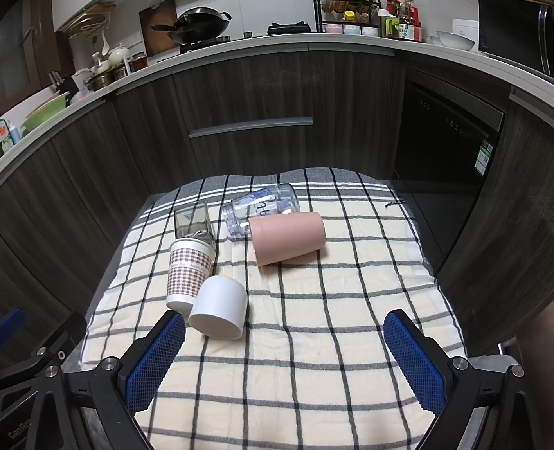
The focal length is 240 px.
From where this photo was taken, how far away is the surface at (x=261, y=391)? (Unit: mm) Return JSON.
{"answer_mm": 235}
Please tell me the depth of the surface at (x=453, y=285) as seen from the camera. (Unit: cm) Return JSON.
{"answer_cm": 59.2}
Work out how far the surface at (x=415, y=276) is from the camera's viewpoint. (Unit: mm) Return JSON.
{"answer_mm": 323}
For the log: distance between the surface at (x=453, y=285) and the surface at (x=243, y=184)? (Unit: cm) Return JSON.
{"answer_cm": 69.2}
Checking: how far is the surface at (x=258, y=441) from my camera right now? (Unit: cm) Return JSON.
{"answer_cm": 18.6}
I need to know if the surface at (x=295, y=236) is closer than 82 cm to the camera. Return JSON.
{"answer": true}
